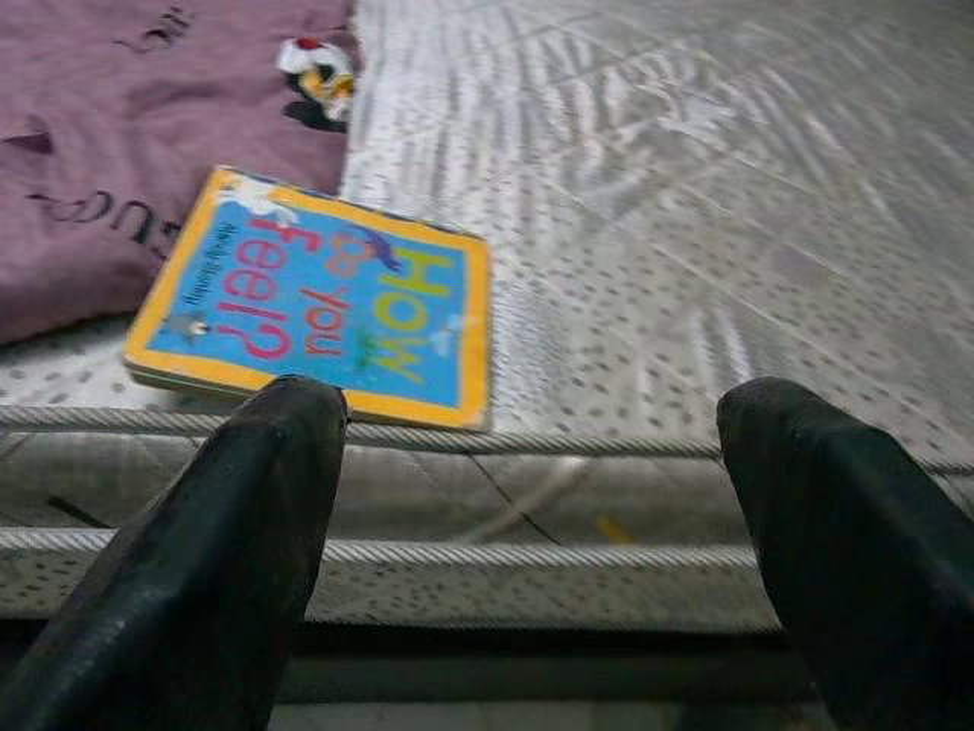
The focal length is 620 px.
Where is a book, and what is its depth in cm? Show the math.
Location: (282, 280)
Edge pixels: (162, 272), (487, 320)
Size in pixels = √((487 − 162)² + (320 − 272)²) = 329 px
Actual size ≈ 19.2 cm
Distance from the camera = focal length × actual size / size in pixels = 620 × 19.2 / 329 = 36.2 cm
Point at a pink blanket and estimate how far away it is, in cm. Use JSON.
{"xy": [127, 95], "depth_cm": 47.1}
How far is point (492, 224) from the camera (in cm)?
48.0
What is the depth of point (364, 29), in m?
0.681
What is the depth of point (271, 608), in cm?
7.2
